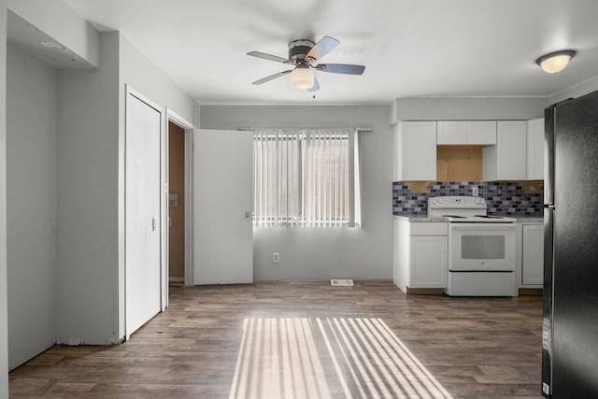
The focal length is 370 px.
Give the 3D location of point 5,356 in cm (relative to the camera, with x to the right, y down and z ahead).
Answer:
(-136, 73, 172)

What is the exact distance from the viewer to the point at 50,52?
2.50 metres

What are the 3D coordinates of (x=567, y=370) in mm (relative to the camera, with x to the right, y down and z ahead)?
(1144, 728, 1582)

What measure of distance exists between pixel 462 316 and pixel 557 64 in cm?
244

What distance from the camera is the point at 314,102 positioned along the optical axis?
196 inches

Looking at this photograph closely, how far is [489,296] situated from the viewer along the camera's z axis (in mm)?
4301

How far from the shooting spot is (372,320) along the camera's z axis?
11.4 ft

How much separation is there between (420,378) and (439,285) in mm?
2218

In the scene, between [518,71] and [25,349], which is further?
[518,71]

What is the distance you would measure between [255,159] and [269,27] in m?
2.37

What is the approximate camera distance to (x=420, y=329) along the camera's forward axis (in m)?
3.23

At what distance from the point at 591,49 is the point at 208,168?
4.05 metres

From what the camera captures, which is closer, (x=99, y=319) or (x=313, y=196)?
(x=99, y=319)

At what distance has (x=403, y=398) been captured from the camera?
2.13 metres

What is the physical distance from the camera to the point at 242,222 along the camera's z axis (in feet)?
15.6

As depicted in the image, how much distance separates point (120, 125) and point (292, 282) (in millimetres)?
3006

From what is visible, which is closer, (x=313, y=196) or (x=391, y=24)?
(x=391, y=24)

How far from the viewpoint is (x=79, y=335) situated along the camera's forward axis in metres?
2.83

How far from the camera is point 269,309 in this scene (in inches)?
149

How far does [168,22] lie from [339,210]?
308 cm

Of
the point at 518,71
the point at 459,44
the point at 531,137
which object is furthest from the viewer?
the point at 531,137

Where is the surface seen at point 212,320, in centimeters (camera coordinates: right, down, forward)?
(-81, 112, 346)

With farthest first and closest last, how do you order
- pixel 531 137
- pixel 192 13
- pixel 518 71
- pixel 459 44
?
pixel 531 137
pixel 518 71
pixel 459 44
pixel 192 13
